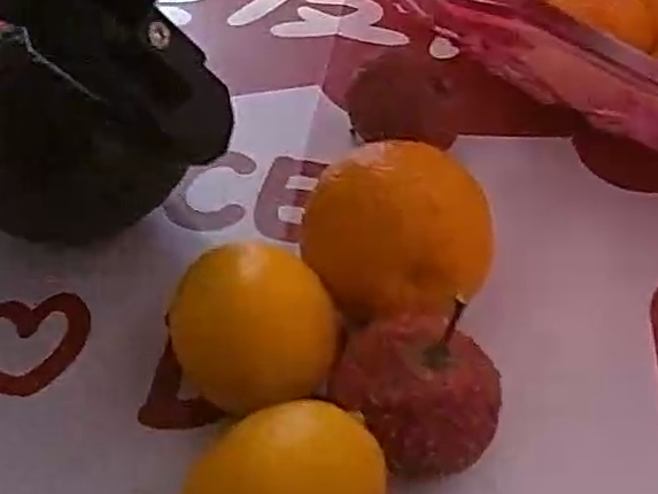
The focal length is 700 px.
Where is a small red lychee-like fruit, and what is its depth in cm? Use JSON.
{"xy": [422, 385], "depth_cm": 11.9}
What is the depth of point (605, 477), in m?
0.135
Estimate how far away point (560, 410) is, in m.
0.145
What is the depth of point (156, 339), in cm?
15.5
